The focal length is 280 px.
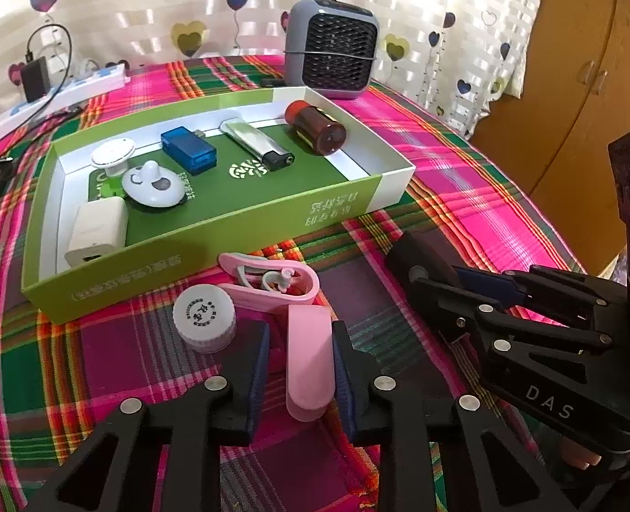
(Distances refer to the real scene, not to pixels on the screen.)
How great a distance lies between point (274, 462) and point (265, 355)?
0.047 metres

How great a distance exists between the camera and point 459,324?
11.6 centimetres

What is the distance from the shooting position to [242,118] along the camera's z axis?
0.229 meters

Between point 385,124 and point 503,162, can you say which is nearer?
point 385,124

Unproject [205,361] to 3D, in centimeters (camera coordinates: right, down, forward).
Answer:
(-4.8, 4.7, 11.1)

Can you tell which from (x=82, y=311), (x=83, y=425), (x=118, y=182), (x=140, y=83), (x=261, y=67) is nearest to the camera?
(x=83, y=425)

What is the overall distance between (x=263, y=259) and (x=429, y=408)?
0.096 m

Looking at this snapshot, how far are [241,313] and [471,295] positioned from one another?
10.9cm

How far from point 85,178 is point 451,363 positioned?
0.923ft

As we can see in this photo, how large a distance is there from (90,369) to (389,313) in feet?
0.509

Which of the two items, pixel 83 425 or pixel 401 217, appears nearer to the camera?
pixel 83 425

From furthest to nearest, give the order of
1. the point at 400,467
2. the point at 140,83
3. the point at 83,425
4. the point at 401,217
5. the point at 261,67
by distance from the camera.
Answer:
the point at 261,67 → the point at 140,83 → the point at 401,217 → the point at 83,425 → the point at 400,467

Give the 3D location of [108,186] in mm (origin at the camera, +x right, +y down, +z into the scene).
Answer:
(-140, -48, 150)

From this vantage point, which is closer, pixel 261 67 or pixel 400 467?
pixel 400 467

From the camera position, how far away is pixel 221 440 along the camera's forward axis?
6.1cm

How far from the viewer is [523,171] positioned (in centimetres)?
77.0

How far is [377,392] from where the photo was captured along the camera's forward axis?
0.072 m

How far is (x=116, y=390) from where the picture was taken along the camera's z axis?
0.299 feet

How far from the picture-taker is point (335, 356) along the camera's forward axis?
10.0cm

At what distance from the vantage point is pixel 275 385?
112 millimetres

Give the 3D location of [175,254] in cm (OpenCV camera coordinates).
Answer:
(-6.3, -0.1, 11.6)

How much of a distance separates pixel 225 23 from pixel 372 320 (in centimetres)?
53.6

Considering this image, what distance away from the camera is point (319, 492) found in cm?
8.6
